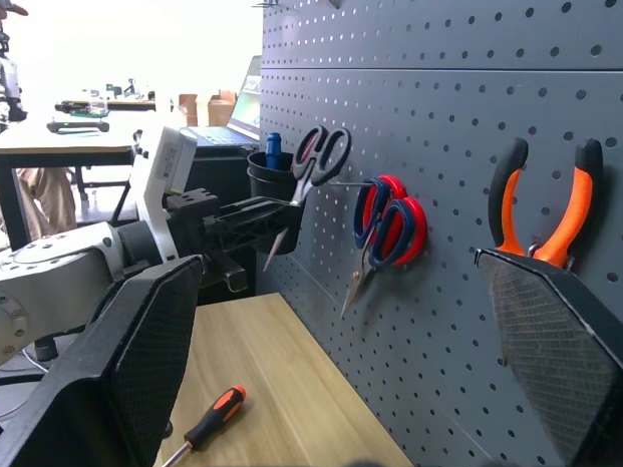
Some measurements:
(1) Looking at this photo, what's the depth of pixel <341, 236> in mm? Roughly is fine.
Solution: 479
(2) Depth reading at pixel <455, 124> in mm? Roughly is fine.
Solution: 307
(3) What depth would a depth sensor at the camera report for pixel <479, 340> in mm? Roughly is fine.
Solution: 306
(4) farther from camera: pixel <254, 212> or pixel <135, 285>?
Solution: pixel <254, 212>
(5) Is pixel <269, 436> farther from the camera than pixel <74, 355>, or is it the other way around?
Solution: pixel <269, 436>
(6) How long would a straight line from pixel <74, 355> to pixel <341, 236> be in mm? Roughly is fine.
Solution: 425
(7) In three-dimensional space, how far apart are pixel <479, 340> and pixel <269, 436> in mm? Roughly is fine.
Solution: 251
